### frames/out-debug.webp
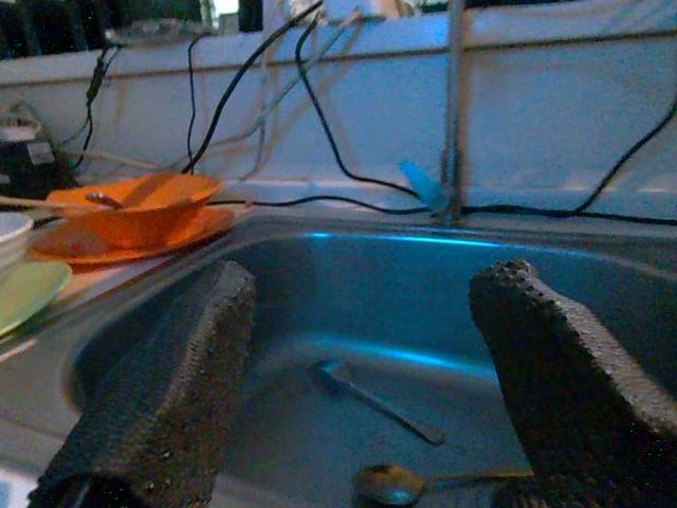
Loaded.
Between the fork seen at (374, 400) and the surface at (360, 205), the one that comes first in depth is the fork seen at (374, 400).
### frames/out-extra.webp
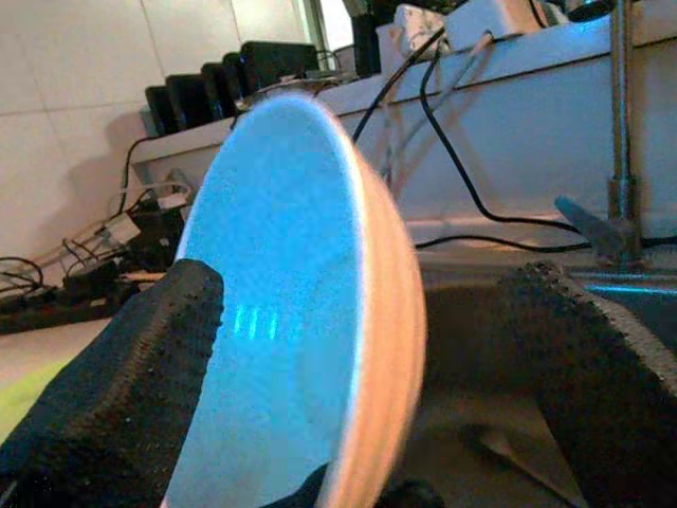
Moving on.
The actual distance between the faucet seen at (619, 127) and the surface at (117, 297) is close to 68 centimeters.
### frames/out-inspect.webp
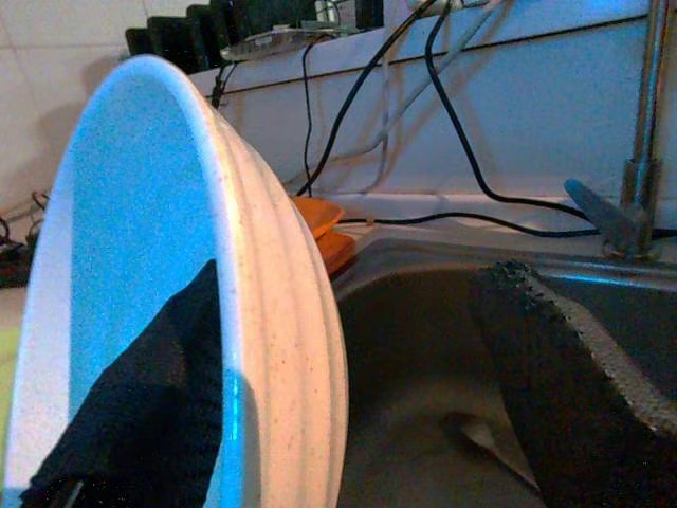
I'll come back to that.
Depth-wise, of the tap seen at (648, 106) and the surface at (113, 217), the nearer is the surface at (113, 217).
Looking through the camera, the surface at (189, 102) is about 8 centimeters away.
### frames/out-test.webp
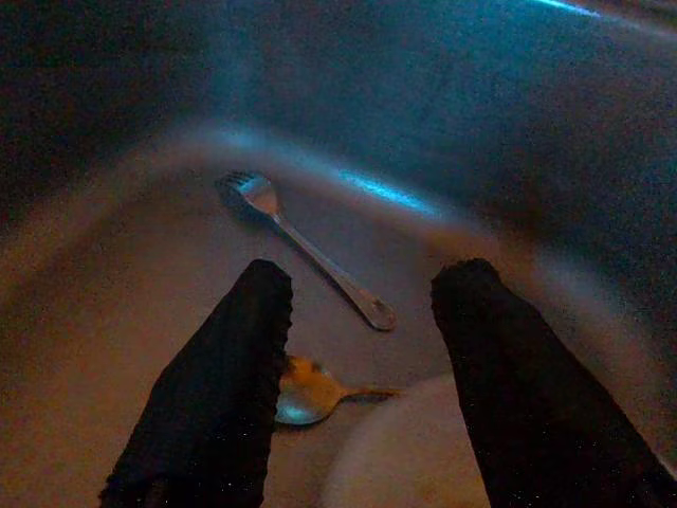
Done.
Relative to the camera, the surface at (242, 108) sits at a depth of 34 centimeters.
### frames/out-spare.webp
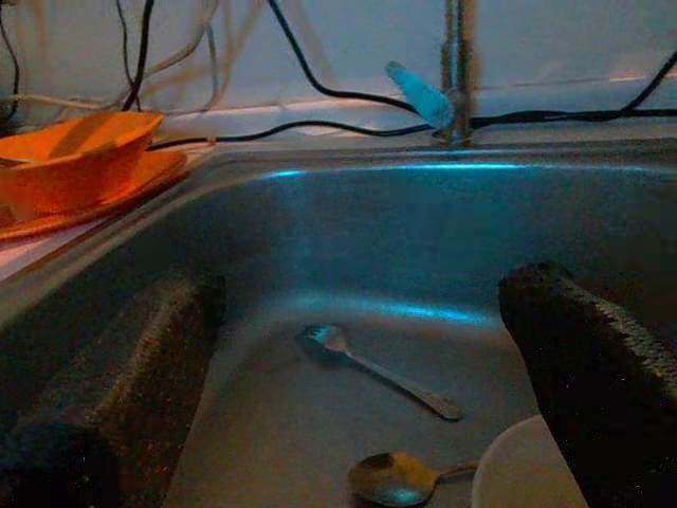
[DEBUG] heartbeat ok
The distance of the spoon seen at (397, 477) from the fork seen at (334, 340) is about 15 centimeters.
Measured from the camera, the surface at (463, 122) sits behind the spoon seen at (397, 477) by 8 centimeters.
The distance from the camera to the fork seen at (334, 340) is 44 centimeters.
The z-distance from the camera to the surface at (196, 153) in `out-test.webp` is 35 centimeters.
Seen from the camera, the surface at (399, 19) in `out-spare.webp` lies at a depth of 41 centimeters.
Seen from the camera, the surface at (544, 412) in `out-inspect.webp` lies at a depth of 7 centimeters.
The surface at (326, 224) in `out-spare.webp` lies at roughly 44 centimeters from the camera.
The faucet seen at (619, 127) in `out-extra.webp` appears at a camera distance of 39 centimeters.
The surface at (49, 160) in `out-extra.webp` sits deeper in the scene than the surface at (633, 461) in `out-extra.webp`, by 75 centimeters.
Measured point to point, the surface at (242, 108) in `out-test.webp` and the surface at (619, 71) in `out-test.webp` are 26 centimeters apart.
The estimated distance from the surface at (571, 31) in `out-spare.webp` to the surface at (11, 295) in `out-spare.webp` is 49 centimeters.
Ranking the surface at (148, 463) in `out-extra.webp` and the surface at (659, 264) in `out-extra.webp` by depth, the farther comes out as the surface at (659, 264) in `out-extra.webp`.
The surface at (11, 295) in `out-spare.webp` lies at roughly 28 centimeters from the camera.
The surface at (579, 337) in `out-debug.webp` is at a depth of 7 centimeters.
